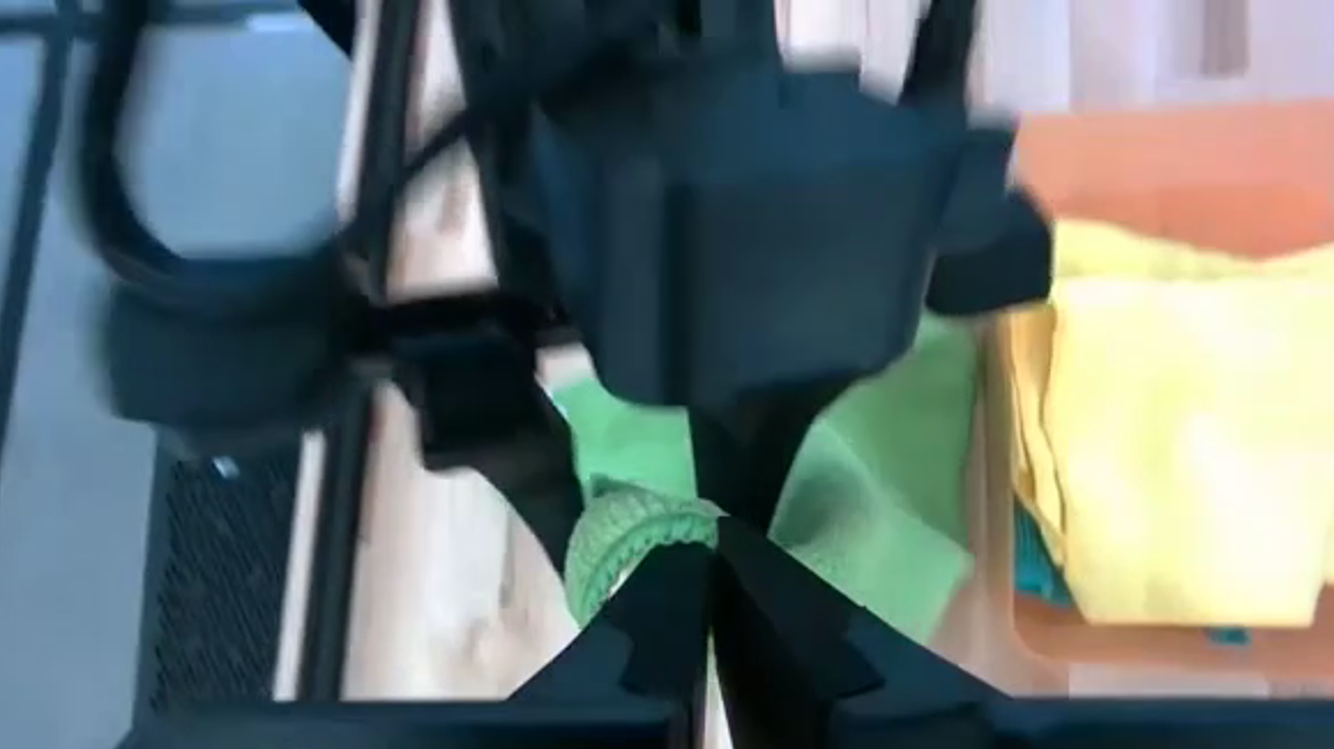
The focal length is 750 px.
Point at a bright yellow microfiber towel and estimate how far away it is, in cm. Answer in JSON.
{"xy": [1187, 356], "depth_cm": 34.3}
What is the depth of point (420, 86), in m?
0.498
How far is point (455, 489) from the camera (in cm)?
45.4
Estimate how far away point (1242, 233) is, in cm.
38.4
